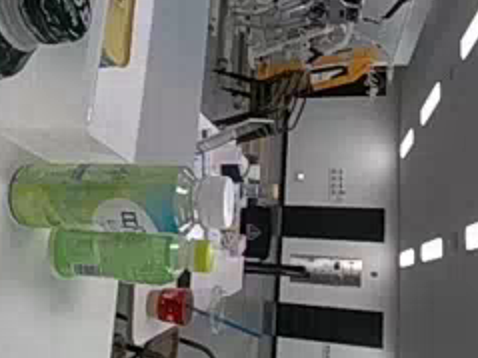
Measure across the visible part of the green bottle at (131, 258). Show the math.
Physical size ≈ 15.4 cm
Opposite edges: (50, 254), (212, 262)
Apparent size = √((212 − 50)² + (262 − 254)²) = 162 px
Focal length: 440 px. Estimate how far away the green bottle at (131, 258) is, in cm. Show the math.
Distance from the camera = focal length × physical size / apparent size = 440 × 15.4 / 162 = 41.8 cm
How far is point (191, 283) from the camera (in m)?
1.258
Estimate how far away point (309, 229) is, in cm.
946.3
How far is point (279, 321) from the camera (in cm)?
933.5
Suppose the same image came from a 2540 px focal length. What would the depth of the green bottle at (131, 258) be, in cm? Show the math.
Distance from the camera = focal length × physical size / apparent size = 2540 × 15.4 / 162 = 241.5 cm
